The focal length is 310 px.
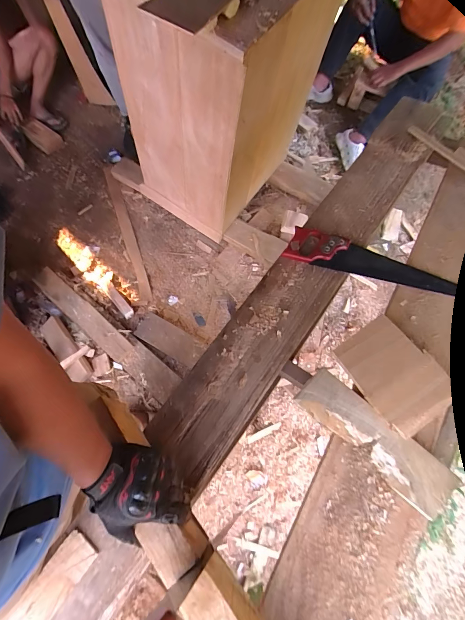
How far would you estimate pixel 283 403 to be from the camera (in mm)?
1263

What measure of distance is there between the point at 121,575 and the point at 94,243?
137.0 cm

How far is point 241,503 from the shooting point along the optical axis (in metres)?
1.247

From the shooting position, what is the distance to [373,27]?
1462 millimetres

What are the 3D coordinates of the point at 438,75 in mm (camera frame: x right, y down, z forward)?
(1074, -1228, 1634)

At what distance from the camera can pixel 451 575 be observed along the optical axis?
1572mm

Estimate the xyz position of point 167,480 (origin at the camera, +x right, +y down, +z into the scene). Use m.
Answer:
(-0.096, 0.252, 0.461)

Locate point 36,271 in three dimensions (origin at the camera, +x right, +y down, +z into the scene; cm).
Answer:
(-89.7, -17.5, 143.2)

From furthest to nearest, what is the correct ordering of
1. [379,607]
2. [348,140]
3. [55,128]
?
[55,128]
[348,140]
[379,607]

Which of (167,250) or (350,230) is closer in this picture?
(350,230)

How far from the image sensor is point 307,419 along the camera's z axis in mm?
1325

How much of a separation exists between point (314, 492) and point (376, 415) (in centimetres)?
18.0

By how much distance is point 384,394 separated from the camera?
1.917 ft

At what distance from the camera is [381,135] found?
86.0 cm

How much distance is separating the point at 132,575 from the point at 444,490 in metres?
0.550

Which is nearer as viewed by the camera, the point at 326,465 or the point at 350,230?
the point at 326,465

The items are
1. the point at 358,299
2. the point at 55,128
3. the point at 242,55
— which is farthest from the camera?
the point at 55,128

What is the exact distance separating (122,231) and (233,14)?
107.0 cm

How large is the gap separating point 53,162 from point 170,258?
0.960m

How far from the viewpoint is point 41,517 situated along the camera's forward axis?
0.333 meters

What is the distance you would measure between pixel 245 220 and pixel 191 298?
46.9cm

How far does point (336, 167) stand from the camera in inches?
64.25

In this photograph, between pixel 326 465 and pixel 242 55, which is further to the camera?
pixel 242 55
